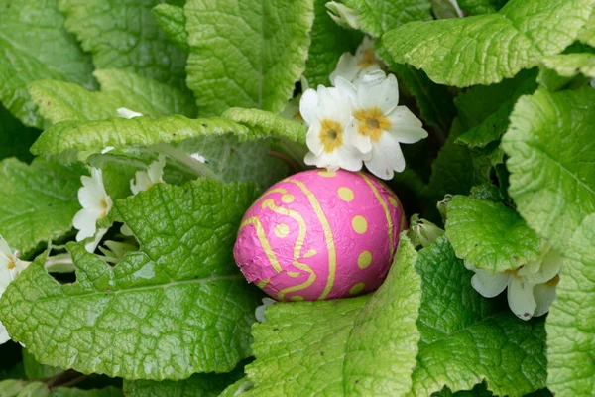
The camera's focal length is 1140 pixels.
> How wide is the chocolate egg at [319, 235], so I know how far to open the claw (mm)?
34 mm
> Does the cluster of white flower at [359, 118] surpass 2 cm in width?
Yes
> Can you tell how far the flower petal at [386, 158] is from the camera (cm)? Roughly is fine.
32 cm
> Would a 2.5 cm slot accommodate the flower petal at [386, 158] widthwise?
Yes
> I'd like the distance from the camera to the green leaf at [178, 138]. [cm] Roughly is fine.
29 cm
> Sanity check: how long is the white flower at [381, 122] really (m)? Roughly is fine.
0.03 m
